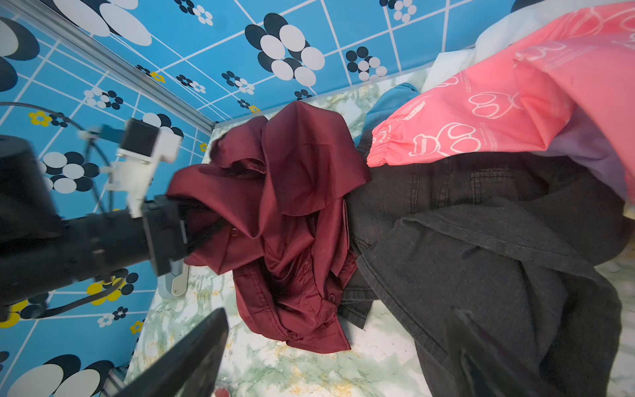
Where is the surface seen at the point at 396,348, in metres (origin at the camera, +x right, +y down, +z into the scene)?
(0.086, 0.196, 0.299)

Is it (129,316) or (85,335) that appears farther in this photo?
(129,316)

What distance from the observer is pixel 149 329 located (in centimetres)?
57.3

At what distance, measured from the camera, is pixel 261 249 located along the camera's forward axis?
1.000ft

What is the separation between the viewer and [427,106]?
254 millimetres

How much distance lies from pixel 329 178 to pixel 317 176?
0.73 inches

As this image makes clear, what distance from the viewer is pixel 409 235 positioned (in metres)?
0.262

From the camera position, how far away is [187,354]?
0.067 meters

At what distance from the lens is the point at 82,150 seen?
0.565 m

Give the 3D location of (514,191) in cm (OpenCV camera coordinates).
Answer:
(18.9, -0.2, 23.0)

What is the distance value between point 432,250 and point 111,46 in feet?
2.910

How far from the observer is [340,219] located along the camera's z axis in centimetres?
31.1

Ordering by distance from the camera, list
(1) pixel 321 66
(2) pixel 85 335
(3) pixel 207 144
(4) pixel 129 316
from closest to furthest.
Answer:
(1) pixel 321 66 → (2) pixel 85 335 → (4) pixel 129 316 → (3) pixel 207 144

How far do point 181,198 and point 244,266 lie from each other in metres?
0.132

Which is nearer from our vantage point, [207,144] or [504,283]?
[504,283]

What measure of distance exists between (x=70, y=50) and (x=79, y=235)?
677mm

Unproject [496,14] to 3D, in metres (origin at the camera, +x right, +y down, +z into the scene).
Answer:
(0.267, -0.274, 0.361)

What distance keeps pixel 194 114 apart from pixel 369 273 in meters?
0.819

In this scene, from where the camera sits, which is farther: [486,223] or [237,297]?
[237,297]

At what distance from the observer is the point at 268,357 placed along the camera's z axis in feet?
1.274

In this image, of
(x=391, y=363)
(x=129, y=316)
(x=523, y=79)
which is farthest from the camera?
(x=129, y=316)

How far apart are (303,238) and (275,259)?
0.157ft

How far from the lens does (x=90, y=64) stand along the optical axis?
1.947 ft
